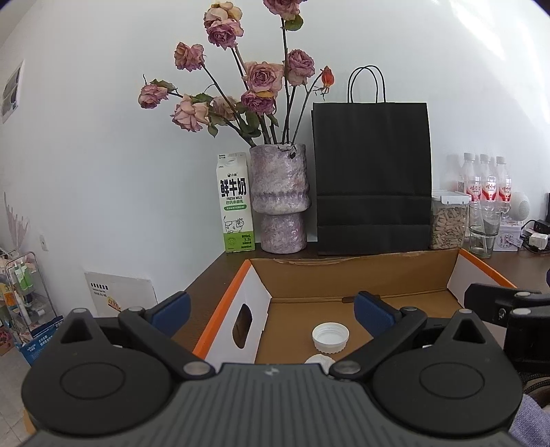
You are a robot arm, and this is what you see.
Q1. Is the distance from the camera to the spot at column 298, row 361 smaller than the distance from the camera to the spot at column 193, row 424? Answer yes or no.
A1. no

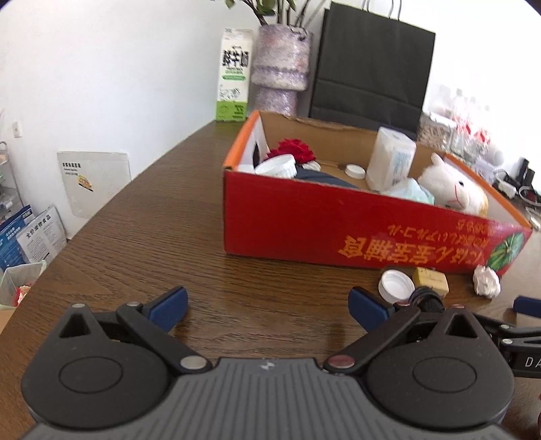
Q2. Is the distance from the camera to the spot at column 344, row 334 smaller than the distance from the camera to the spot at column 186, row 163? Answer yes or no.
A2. yes

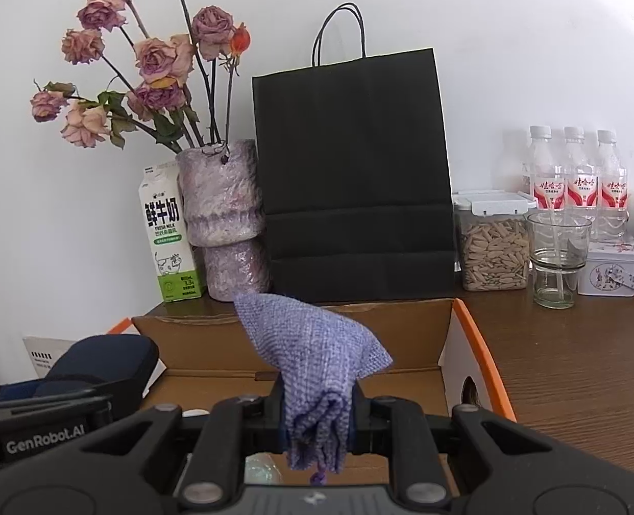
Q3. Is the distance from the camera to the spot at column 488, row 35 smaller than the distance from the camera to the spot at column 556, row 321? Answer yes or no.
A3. no

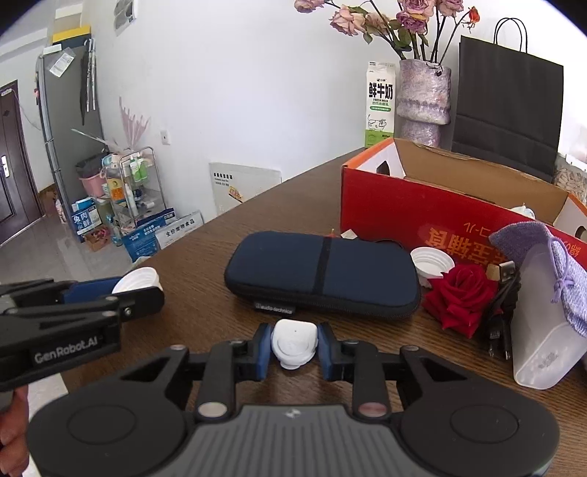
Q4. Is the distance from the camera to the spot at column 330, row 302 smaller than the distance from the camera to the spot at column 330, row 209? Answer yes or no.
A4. yes

